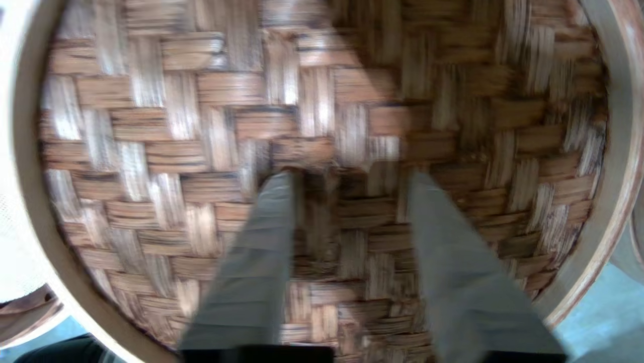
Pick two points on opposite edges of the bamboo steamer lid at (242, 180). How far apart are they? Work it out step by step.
Real size ≈ 25.2 cm
Endpoints: (47, 180), (597, 180)
Size in pixels = 597 - 47 = 550 px
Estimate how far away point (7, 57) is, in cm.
11.3
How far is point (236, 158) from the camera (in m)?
0.13
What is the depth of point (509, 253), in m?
0.15
